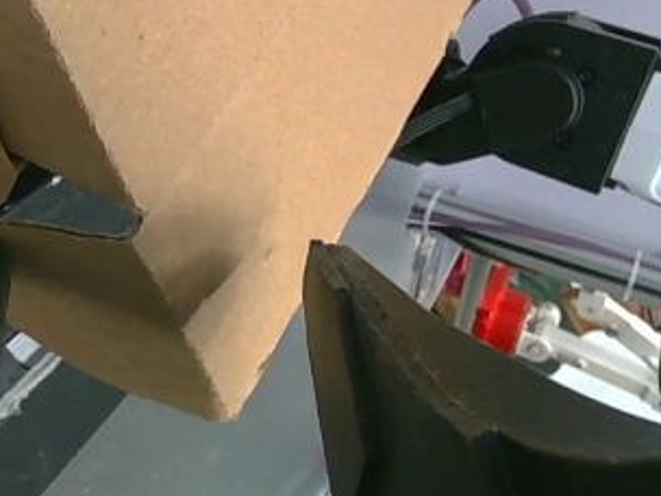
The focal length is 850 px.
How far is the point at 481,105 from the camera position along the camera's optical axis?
0.36m

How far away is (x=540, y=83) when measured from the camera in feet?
1.15

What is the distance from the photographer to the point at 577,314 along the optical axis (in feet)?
4.95

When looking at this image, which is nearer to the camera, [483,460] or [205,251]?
[483,460]

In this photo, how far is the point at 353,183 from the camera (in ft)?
0.63

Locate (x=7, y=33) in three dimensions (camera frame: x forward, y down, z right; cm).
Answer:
(9.5, -2.5, -3.8)

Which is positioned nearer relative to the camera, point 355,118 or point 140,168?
point 140,168

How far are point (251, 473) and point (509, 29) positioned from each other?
344 mm

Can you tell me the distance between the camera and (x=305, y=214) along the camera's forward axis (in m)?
0.17

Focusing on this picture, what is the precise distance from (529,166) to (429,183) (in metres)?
0.41

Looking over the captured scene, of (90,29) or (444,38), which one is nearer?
(90,29)

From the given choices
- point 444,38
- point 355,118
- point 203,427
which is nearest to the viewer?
point 355,118

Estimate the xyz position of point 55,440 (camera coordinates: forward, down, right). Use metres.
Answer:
(0.304, 0.070, -0.099)

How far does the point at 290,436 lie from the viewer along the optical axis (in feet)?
2.10

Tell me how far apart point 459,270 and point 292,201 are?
1.28 meters

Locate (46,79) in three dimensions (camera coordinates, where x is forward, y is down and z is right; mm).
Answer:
(100, -21, -35)

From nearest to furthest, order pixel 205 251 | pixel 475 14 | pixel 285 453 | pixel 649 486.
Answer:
pixel 649 486, pixel 205 251, pixel 285 453, pixel 475 14

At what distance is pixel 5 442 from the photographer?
0.27m

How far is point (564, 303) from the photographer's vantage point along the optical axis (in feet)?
4.98

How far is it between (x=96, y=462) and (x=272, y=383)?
21.2 centimetres

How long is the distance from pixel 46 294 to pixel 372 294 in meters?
0.07

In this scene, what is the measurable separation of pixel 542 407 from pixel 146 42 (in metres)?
0.07

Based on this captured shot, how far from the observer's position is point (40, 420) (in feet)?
0.95
